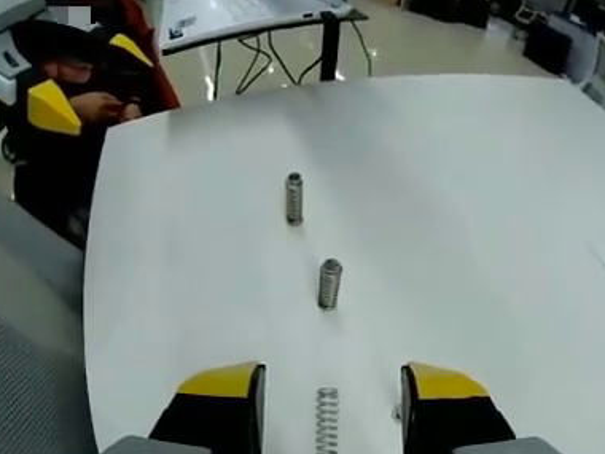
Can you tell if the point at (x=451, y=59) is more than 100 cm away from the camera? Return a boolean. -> true
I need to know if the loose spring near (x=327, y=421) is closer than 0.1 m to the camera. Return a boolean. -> false
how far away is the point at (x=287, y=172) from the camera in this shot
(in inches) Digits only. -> 15.4
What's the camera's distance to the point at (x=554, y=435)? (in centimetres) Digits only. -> 18.5
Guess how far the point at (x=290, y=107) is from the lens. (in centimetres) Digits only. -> 49.2
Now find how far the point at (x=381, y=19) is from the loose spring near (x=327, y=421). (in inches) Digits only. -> 171.7
